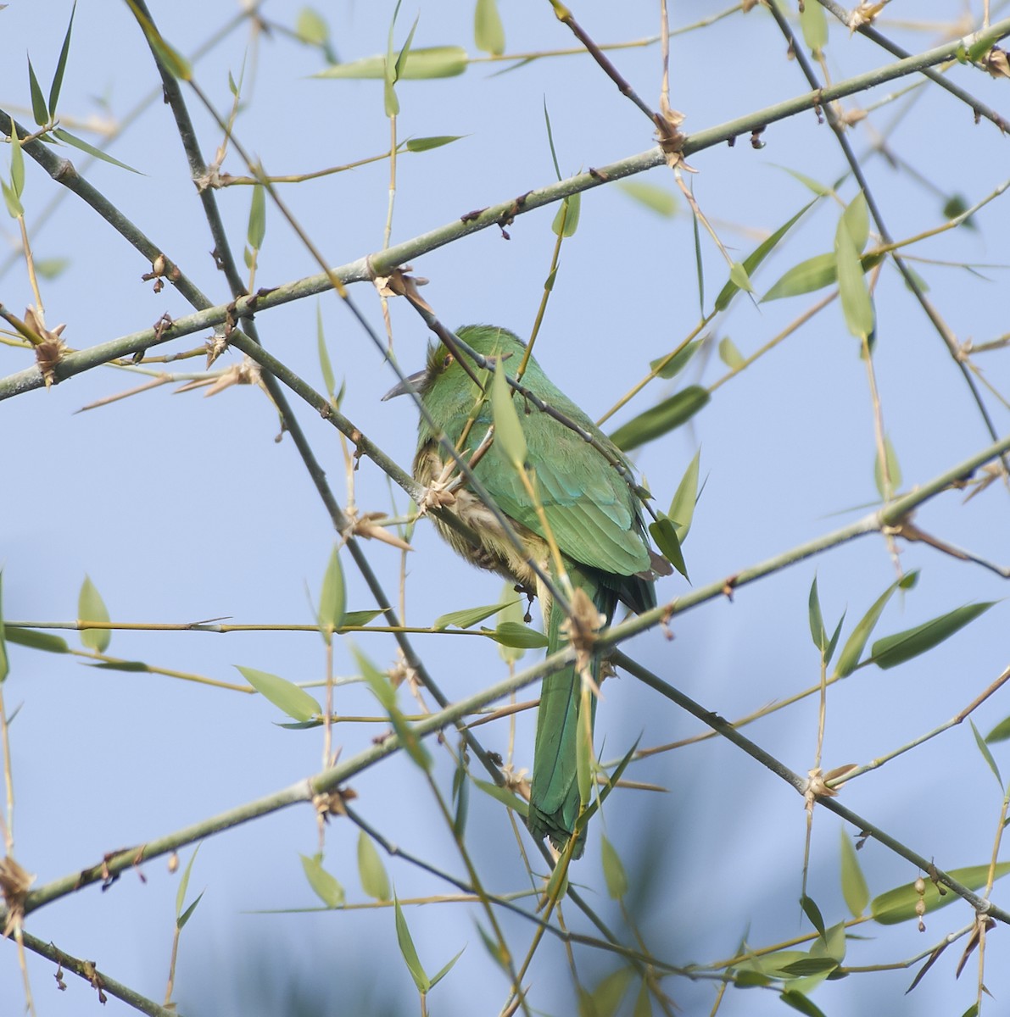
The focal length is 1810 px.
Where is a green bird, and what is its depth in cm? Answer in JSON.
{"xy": [571, 525], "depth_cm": 87.9}
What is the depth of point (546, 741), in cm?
76.6
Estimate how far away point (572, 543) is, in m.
0.867
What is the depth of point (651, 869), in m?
0.539
